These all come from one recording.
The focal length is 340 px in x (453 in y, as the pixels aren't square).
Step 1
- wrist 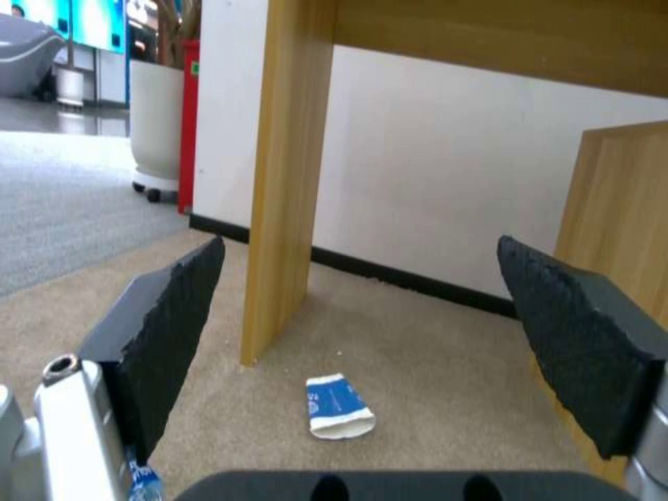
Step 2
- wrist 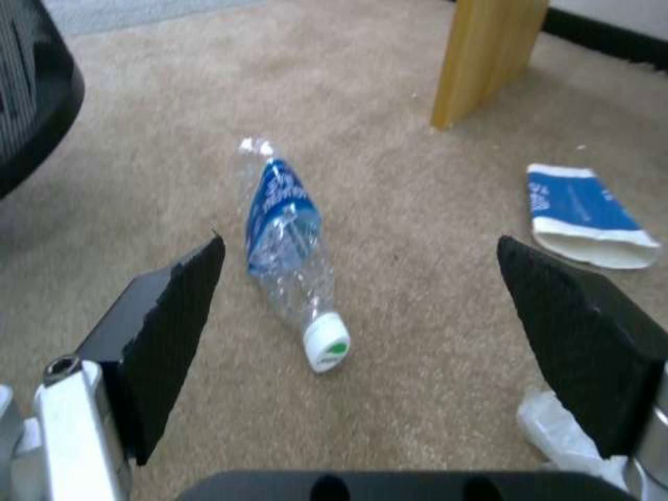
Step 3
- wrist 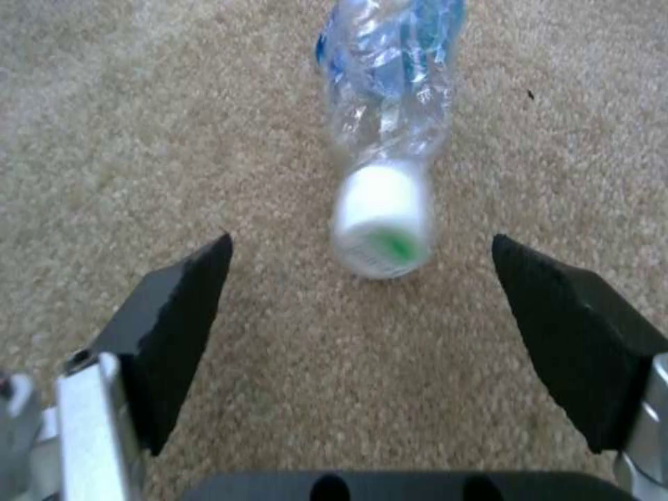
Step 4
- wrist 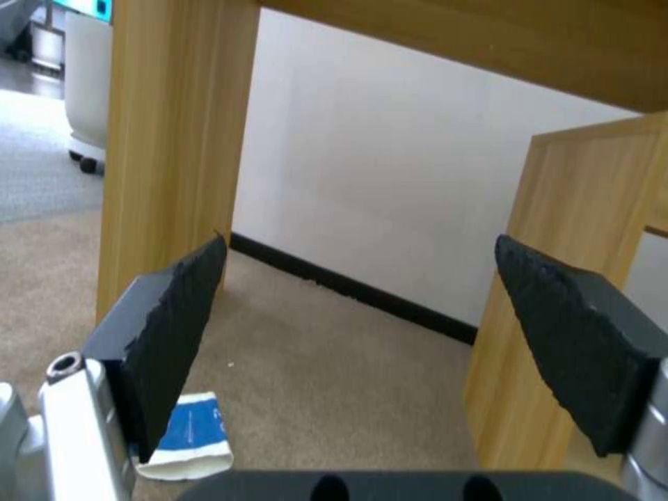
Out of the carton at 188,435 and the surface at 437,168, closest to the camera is the carton at 188,435.
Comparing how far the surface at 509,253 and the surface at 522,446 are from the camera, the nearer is the surface at 509,253.
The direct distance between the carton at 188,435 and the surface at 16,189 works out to 110.0 centimetres.
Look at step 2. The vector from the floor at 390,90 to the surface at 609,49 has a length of 63.1 centimetres.
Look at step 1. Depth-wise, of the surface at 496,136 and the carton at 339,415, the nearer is the carton at 339,415.
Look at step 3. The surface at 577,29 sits 21.0 centimetres from the camera.
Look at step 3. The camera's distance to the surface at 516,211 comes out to 14.5 centimetres.
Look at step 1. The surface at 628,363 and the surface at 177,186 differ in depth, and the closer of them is the surface at 628,363.
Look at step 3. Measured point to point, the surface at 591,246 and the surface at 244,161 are 15.0 centimetres apart.
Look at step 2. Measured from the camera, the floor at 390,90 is 57.4 centimetres away.
